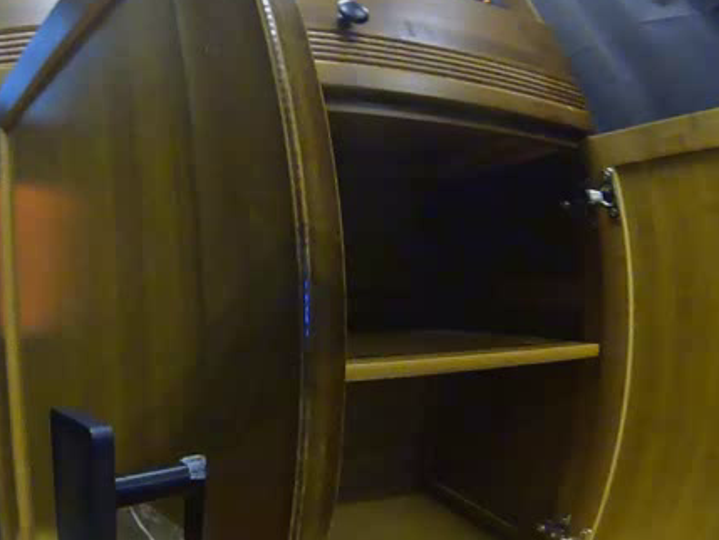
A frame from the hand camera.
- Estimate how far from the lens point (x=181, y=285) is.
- Looks like 16.8 centimeters.
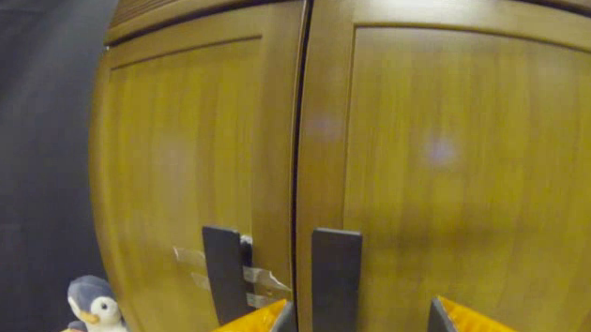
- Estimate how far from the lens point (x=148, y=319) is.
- Looks like 31.4 centimeters.
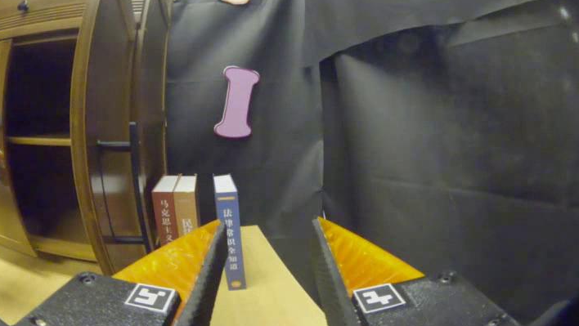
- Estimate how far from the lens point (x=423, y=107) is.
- Looks like 57.9 centimeters.
